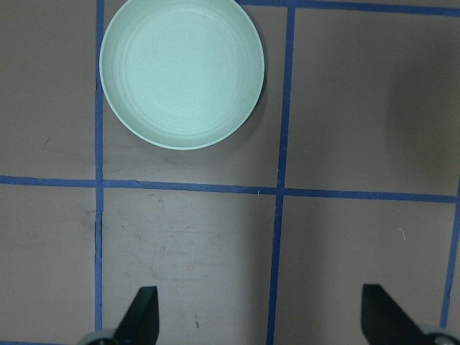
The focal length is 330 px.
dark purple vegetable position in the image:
Not visible.
